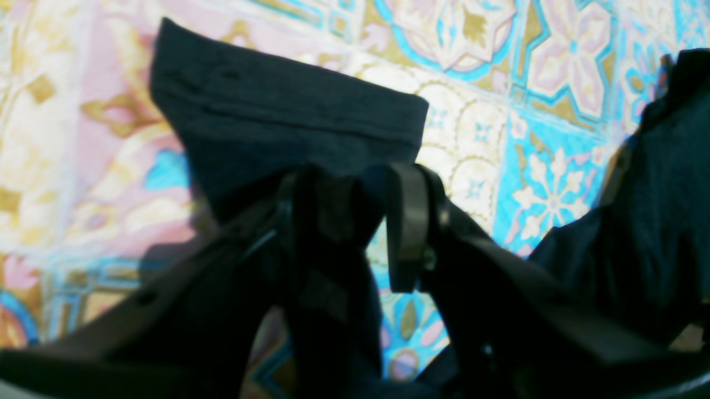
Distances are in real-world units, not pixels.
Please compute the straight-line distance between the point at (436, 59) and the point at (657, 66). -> That's roughly 18.4 centimetres.
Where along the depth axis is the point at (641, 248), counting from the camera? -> Roughly 18.1 centimetres.
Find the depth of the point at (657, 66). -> 20.3 centimetres or so.
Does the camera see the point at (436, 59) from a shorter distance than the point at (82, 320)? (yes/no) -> no
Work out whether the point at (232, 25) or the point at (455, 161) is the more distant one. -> The point at (455, 161), by depth.
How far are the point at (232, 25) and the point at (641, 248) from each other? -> Around 24.6 centimetres, point to point.
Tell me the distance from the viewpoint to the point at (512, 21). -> Roughly 15.0 centimetres from the viewpoint.
